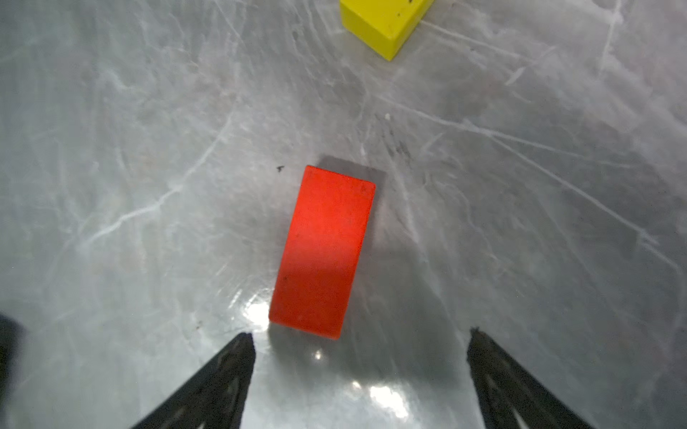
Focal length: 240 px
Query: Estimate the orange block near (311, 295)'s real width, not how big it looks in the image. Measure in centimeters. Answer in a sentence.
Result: The real width of the orange block near (311, 295) is roughly 2.9 centimeters.
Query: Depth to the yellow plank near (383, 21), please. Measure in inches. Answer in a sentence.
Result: From where the picture was taken, the yellow plank near (383, 21) is about 3.8 inches away.
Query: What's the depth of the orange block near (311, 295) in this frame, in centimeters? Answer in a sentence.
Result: The distance between the lens and the orange block near (311, 295) is 9.3 centimeters.
